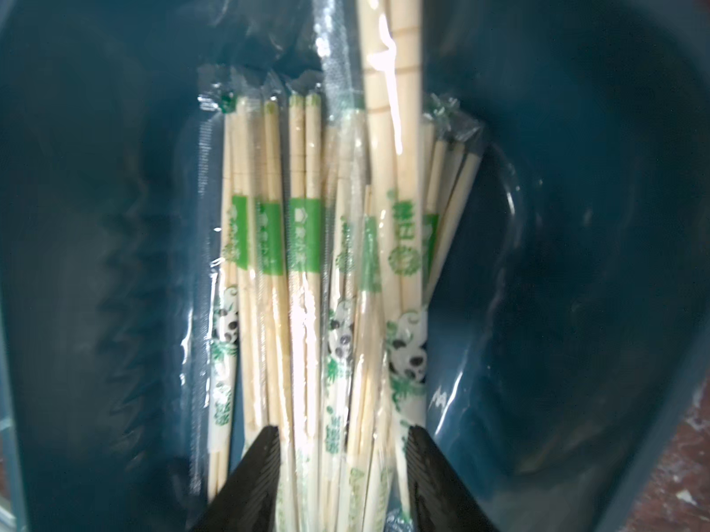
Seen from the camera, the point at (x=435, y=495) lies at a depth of 6.9 centimetres.
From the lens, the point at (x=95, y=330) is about 11.5 centimetres away.
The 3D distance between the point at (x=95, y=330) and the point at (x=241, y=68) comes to 11.1 centimetres.
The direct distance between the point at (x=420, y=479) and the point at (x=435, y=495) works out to 0.9 centimetres.
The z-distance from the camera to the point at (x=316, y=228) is 11.5 centimetres.
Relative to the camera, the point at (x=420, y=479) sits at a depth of 7.8 centimetres.
